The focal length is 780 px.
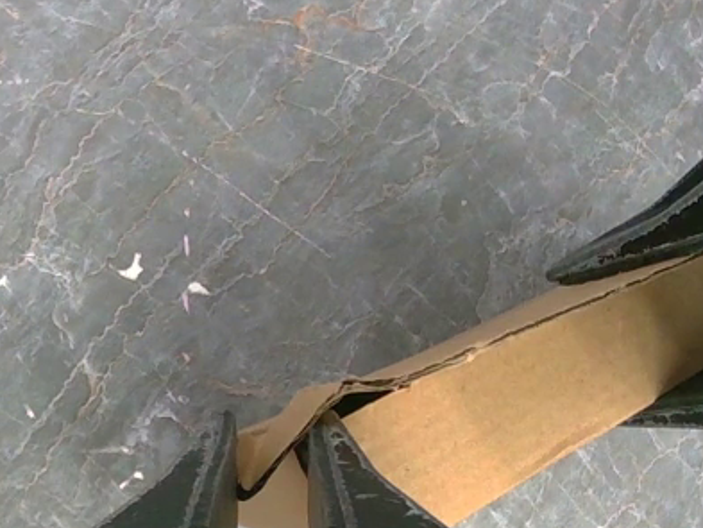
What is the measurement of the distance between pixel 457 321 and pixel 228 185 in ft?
0.35

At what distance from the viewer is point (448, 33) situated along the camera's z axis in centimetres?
36.4

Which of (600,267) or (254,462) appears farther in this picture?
(600,267)

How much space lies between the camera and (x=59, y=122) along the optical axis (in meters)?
0.29

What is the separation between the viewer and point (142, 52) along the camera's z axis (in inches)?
12.21

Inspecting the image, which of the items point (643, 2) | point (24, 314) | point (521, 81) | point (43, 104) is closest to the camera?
point (24, 314)

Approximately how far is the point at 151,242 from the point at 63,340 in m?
0.05

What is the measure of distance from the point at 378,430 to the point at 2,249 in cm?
17.9

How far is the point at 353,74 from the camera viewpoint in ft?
1.12

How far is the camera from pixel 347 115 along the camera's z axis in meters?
0.33

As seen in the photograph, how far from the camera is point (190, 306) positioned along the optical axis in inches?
11.25

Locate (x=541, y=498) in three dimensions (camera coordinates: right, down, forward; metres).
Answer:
(0.075, 0.094, 0.311)

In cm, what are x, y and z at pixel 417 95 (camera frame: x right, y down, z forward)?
(2.8, -7.2, 34.8)

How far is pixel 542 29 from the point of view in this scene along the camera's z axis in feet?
1.26

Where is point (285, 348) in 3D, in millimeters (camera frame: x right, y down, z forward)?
(-26, 32, 294)

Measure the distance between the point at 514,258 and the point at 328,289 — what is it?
86 millimetres

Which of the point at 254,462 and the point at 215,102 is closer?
the point at 254,462

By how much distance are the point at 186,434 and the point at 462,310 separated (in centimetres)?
12.4

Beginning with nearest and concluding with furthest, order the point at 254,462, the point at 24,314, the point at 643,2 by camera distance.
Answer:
the point at 254,462 → the point at 24,314 → the point at 643,2

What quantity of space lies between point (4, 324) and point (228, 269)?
84 mm

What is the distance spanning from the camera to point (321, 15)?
1.129ft

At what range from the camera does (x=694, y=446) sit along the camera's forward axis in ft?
1.13
